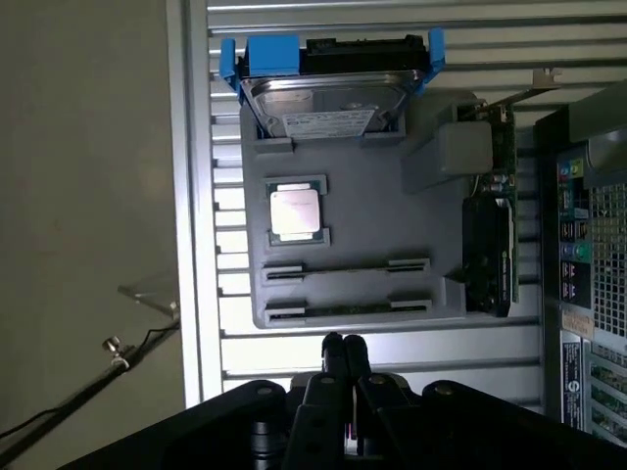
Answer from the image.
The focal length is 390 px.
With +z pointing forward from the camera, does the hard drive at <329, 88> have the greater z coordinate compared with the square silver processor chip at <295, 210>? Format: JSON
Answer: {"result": "no"}
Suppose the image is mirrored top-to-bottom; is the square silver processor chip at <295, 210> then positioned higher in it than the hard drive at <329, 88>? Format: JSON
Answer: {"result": "yes"}
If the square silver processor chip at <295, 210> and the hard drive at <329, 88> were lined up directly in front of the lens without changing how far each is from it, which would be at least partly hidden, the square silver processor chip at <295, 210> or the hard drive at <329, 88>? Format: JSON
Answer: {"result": "the square silver processor chip"}
